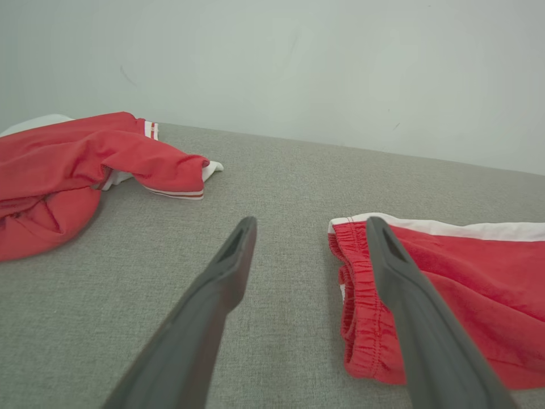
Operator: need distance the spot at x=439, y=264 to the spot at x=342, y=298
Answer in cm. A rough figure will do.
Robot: They're about 8 centimetres apart.
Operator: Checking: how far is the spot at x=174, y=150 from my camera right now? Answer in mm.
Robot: It's roughly 268 millimetres from the lens.
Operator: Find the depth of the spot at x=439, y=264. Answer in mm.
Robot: 203 millimetres.
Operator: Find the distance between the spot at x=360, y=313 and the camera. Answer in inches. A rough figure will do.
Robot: The camera is 6 inches from the spot at x=360, y=313.
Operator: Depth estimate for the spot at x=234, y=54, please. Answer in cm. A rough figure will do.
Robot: About 52 centimetres from the camera.
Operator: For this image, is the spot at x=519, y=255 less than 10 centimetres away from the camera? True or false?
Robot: false
